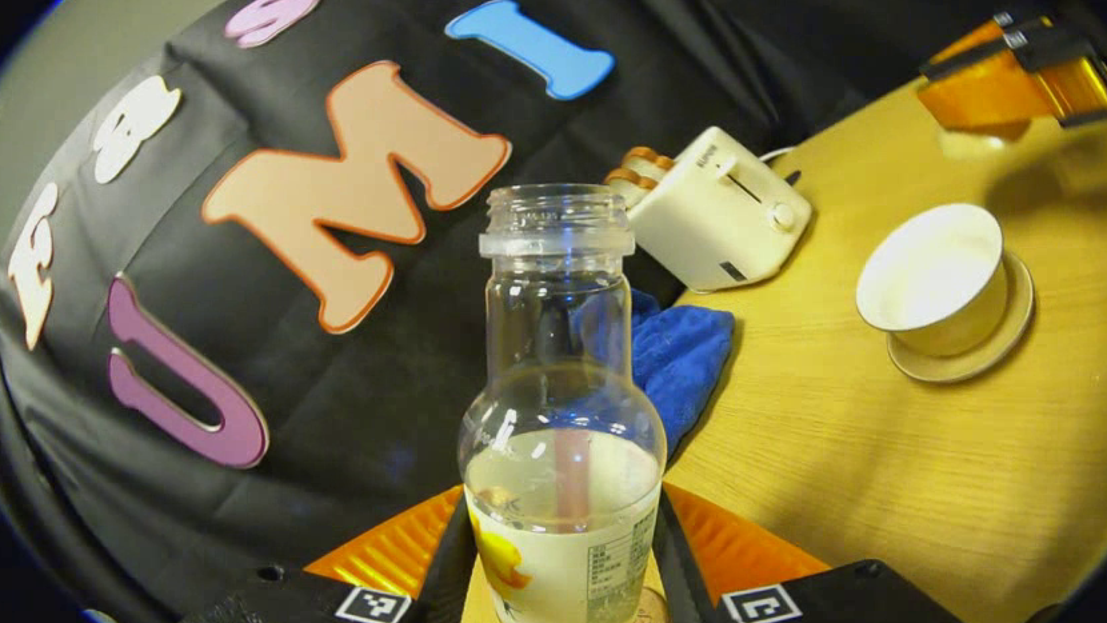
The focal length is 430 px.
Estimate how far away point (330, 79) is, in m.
0.482
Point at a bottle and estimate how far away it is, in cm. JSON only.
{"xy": [563, 439], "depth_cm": 9.6}
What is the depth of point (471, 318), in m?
0.510
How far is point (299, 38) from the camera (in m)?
0.476
